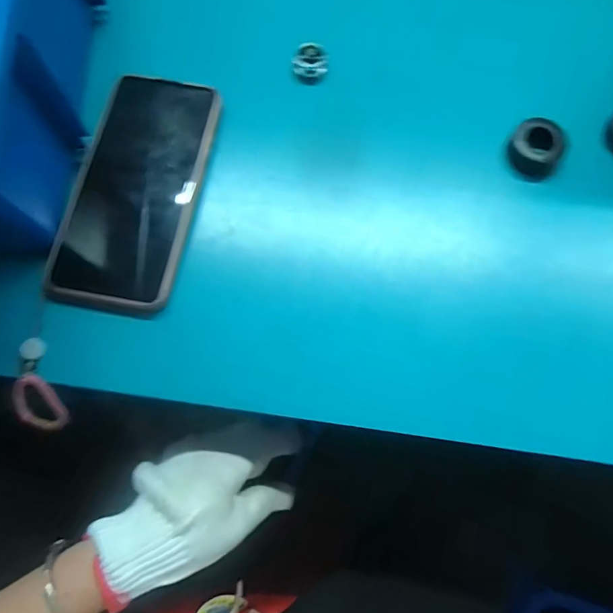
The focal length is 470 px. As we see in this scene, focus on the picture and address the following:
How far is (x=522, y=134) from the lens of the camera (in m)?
0.327

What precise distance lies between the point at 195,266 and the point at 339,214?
0.344 ft

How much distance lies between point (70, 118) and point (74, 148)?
0.063 feet

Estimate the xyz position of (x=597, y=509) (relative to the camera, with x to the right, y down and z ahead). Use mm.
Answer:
(413, 288, 657)

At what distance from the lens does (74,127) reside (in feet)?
1.046

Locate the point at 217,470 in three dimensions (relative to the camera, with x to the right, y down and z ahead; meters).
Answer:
(-0.060, 0.110, 0.312)

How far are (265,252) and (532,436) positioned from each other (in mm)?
216

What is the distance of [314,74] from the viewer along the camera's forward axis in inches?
13.96

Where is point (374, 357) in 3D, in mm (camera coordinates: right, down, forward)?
(47, 35, 322)

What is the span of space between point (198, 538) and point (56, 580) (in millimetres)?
87

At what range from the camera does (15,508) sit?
802 mm

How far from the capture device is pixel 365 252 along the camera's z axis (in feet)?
1.043

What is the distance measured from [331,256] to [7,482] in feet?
2.587

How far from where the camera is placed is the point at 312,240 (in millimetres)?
319

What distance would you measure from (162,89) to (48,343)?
19.5cm

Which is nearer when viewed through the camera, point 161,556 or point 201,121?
point 161,556

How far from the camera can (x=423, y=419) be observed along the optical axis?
322mm

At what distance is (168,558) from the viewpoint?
297 millimetres

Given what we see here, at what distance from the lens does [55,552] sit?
310mm

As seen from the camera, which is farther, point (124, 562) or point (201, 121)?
point (201, 121)
